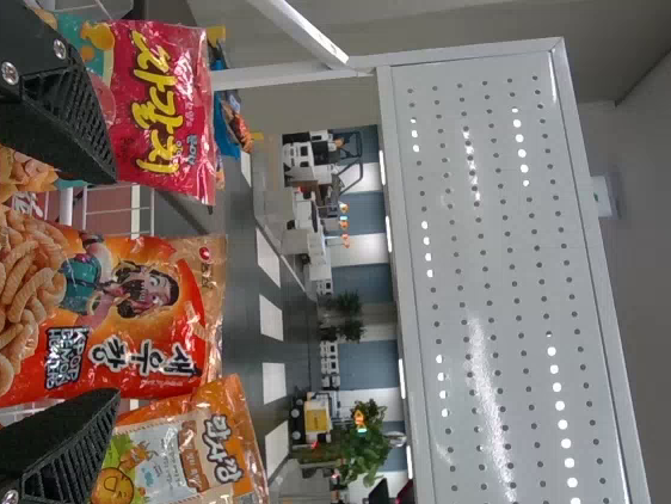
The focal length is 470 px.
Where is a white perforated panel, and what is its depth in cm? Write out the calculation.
Location: (485, 360)
Edge pixels: (400, 327), (613, 302)
Apparent size = sqrt((613 - 400)^2 + (327 - 302)^2) = 214 px
True size: about 19.3 cm
Depth = focal length * true size / apparent size = 470 * 19.3 / 214 = 42.4 cm
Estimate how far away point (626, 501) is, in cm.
39.1
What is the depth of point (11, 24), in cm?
10.4
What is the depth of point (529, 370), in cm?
41.8
